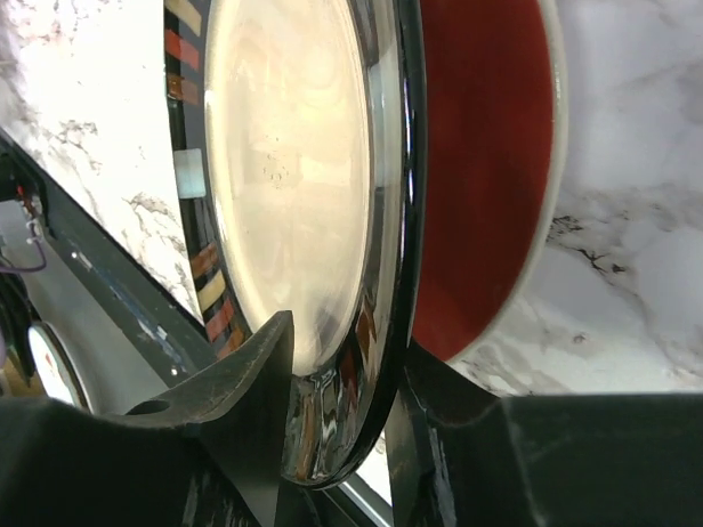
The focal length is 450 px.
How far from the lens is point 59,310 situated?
0.74m

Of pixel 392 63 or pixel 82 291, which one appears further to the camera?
pixel 82 291

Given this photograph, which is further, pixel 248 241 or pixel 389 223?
pixel 248 241

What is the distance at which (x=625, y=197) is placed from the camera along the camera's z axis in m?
0.14

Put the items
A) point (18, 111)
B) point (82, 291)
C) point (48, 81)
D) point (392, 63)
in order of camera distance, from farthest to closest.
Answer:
point (82, 291) → point (18, 111) → point (48, 81) → point (392, 63)

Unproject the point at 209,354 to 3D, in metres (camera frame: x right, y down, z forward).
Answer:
(-0.124, 0.079, 0.392)

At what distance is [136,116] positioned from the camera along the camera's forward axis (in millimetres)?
337

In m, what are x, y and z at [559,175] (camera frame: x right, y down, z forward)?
(0.067, -0.028, 0.143)

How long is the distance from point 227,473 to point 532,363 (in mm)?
139

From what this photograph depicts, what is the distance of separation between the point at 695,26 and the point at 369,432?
133 millimetres

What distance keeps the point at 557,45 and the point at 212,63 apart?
15.4 cm

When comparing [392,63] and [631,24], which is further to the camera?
[631,24]

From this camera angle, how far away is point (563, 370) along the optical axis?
0.17 m

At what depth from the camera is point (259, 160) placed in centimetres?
20.6

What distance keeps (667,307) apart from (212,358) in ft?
1.12

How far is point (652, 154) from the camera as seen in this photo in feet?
0.42

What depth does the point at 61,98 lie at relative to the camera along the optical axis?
43.3 cm

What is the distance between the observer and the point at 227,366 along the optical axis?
98 mm

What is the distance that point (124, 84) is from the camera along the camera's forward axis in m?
0.33

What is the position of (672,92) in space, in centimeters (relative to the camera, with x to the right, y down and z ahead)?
(8.7, -4.6, 12.0)

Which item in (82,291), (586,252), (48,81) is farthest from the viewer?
(82,291)

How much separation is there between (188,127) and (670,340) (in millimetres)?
228

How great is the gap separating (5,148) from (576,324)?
2.579 feet
